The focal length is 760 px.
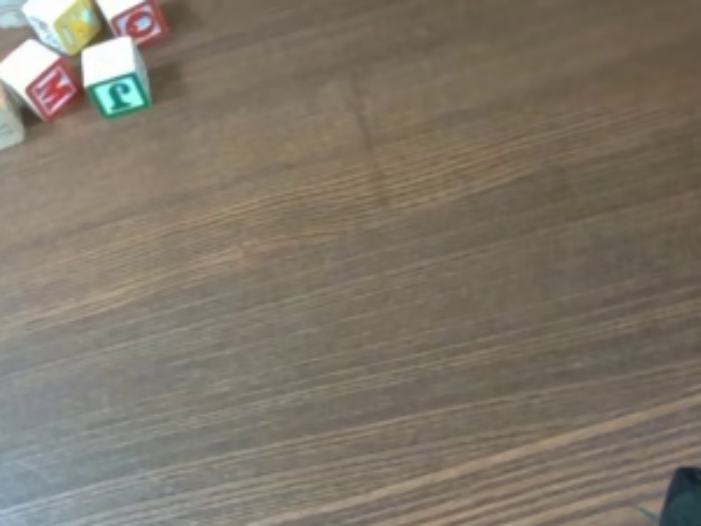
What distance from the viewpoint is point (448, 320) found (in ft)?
1.111

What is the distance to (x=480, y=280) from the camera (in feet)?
1.133

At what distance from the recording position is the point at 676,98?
379 millimetres

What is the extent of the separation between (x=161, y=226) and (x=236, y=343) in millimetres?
81

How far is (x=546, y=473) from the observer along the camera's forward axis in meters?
0.302

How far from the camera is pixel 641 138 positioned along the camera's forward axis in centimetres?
37.0

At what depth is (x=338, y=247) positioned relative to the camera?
0.365 m

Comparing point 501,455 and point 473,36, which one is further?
point 473,36

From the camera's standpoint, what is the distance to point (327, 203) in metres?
0.378

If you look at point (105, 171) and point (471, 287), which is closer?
point (471, 287)

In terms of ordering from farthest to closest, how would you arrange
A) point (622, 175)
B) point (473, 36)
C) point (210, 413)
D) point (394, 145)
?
point (473, 36), point (394, 145), point (622, 175), point (210, 413)

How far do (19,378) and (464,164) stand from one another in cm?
24.0

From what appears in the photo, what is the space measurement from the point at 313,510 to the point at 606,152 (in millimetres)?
215

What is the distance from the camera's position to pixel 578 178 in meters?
0.364

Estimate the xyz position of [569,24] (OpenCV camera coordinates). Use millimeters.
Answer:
(118, -130, 412)

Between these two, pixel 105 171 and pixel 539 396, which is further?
pixel 105 171

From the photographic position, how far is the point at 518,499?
29.8 cm

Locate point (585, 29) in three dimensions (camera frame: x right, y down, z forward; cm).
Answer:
(12.6, -12.6, 41.0)

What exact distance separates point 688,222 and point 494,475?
14.4 centimetres

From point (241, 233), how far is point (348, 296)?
67 millimetres

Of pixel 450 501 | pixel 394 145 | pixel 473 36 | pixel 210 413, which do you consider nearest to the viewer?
pixel 450 501

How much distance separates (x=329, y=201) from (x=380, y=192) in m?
0.026

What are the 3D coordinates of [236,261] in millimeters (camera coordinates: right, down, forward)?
(-56, -1, 368)
